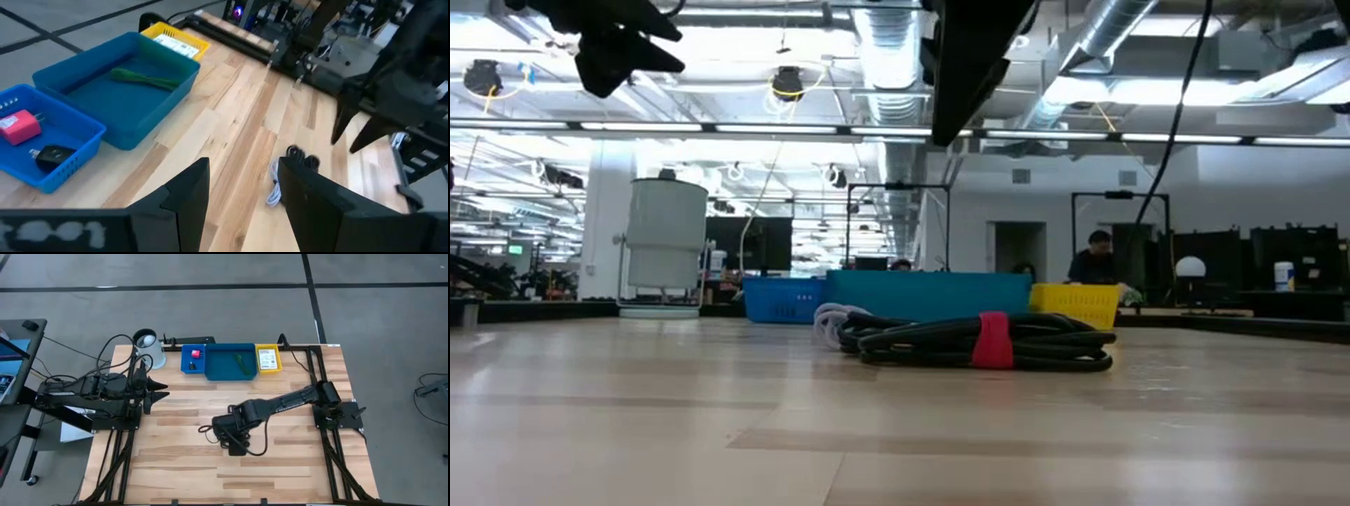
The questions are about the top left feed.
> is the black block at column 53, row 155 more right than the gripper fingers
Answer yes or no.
no
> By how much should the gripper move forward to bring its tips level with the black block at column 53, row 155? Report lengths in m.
0.175 m
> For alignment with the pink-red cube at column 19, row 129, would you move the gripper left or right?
left
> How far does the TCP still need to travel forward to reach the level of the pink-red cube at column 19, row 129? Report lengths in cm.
19.9 cm
